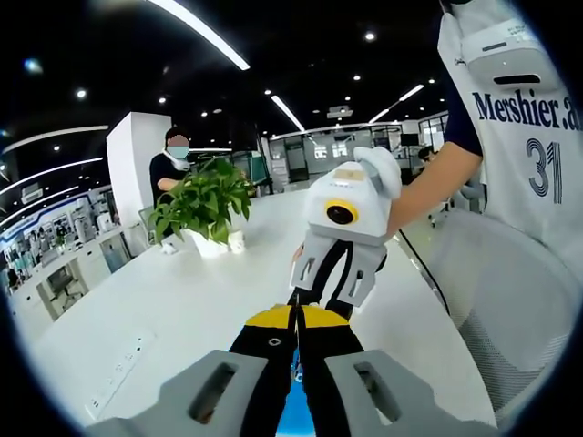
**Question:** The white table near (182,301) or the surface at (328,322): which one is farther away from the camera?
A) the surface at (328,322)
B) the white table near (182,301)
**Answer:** B

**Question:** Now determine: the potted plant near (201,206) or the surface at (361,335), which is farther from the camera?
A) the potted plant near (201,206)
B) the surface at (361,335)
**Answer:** A

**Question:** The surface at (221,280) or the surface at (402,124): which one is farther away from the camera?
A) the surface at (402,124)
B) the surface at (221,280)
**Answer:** A

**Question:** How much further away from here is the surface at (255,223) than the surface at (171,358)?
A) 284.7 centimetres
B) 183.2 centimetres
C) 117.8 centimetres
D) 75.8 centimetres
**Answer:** D

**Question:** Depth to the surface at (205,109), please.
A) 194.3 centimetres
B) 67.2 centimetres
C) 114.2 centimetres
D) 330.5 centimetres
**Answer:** D

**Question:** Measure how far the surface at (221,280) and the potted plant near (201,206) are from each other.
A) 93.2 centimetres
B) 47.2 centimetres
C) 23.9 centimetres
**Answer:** C

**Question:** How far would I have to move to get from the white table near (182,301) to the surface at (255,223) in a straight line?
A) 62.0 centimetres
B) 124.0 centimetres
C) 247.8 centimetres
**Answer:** A

